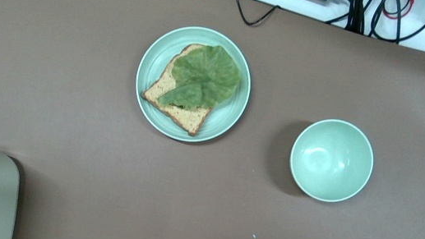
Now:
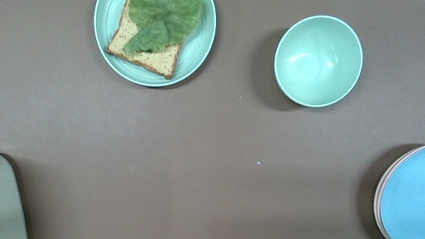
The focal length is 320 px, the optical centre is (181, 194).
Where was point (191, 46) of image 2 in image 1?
[220, 113]
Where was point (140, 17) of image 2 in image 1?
[181, 75]
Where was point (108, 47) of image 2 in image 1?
[144, 92]
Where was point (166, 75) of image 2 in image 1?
[190, 132]
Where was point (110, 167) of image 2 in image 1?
[112, 201]
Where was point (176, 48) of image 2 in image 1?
[206, 111]
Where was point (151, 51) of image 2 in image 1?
[182, 107]
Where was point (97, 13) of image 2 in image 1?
[143, 61]
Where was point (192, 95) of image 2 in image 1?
[209, 156]
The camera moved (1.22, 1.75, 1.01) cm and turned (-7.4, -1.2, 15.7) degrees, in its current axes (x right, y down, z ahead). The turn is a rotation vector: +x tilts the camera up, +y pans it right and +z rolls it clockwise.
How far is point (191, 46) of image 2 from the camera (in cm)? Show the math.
Match in image 1: (220, 113)
Lens distortion: small
With the camera's turn undone = (220, 113) rotated by (7.4, 1.2, -15.7) degrees = (198, 59)
Disparity in y = 59 - 46 = 13 px
Pixels from centre = 59 - 194 = -135 px
Depth = (focal length · move down - pixels from centre · move ahead) / disparity = (320 · 1.75 - (-135) · 1.01) / 13 = (560 - (-136.35)) / 13 = 696.35 / 13 = 53.6 cm
